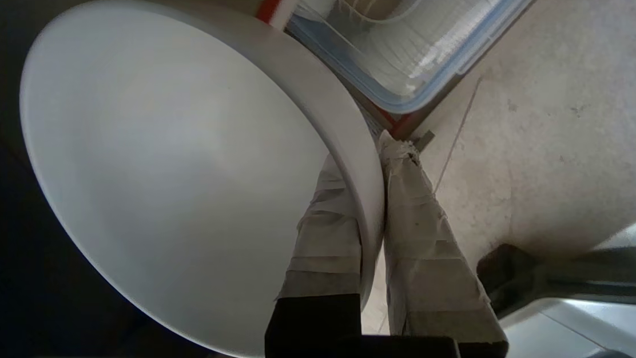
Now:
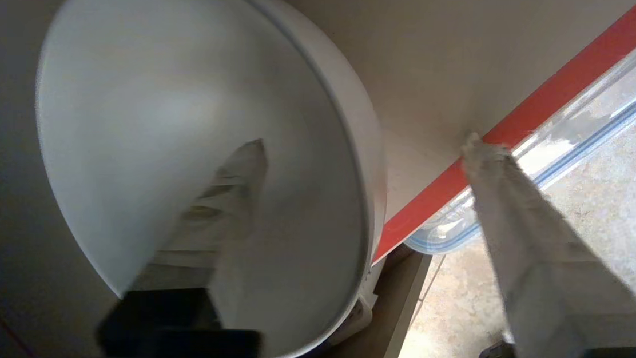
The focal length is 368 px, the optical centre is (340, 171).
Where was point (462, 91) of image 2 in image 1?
out of view
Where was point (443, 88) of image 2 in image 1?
out of view
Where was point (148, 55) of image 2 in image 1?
out of view
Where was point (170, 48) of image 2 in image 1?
out of view
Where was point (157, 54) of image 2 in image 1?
out of view
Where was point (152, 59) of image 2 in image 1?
out of view
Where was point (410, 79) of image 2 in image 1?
out of view
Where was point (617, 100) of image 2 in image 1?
out of view
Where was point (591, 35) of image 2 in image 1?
out of view
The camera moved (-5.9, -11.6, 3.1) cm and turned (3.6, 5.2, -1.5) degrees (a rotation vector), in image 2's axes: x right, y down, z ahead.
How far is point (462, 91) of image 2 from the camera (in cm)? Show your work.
In image 1: out of view, so can't triangulate
Depth ≈ 11.7 cm
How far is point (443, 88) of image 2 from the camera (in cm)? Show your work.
In image 1: out of view, so can't triangulate
Depth ≈ 11.7 cm
